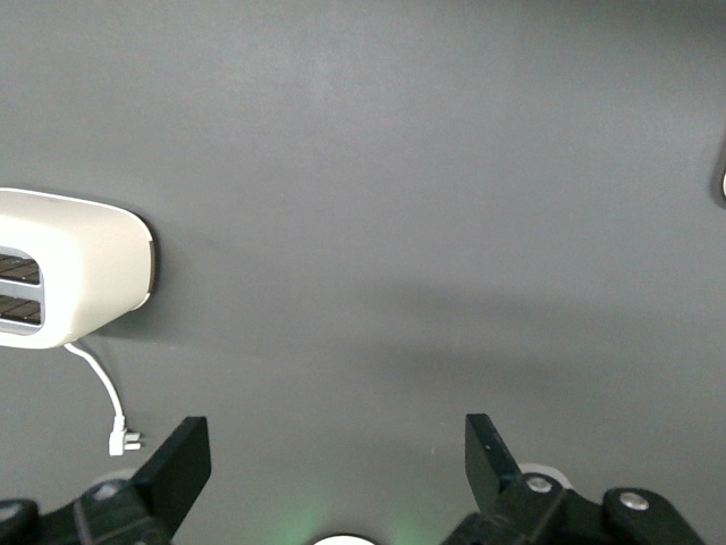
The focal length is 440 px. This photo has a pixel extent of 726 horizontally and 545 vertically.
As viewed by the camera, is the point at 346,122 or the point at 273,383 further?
the point at 273,383

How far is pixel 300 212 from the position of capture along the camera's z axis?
547 mm

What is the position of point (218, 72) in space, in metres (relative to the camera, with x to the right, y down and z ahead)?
(-0.174, -0.241, 0.512)

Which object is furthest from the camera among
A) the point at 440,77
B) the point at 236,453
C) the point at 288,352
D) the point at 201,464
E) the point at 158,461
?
the point at 236,453

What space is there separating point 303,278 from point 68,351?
35.4 centimetres

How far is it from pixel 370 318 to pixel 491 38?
359 mm

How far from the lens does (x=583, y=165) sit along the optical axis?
515 millimetres

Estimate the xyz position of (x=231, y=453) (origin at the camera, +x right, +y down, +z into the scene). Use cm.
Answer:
(-19.6, 25.7, 63.8)

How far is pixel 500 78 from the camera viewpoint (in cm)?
49.7

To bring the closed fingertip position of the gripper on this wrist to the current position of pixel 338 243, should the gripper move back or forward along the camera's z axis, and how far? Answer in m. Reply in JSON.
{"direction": "forward", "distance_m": 0.390}

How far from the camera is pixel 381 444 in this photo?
62.1 cm

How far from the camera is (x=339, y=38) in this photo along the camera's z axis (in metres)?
0.50

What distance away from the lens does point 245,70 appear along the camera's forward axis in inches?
20.08

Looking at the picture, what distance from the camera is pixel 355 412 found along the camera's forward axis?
24.06 inches

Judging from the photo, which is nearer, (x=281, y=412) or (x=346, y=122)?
(x=346, y=122)

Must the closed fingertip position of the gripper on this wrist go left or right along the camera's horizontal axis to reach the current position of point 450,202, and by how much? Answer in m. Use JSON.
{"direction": "right", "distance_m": 0.113}

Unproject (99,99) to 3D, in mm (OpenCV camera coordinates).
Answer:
(-323, -215, 526)

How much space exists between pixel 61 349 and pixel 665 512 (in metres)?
0.71

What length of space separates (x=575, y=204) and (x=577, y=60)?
16.1cm

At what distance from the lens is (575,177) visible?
51.9 cm

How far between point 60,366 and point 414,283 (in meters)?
0.51

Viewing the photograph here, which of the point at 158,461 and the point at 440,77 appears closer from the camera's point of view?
the point at 158,461

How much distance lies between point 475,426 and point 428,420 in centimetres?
49.1

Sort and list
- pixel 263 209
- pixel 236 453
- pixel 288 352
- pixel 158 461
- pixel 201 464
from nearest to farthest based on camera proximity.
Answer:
1. pixel 158 461
2. pixel 201 464
3. pixel 263 209
4. pixel 288 352
5. pixel 236 453

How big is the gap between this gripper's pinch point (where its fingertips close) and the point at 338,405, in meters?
0.46

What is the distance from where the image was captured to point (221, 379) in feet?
2.00

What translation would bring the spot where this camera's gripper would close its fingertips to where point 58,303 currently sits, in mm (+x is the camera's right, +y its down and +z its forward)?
(-288, -37, 257)
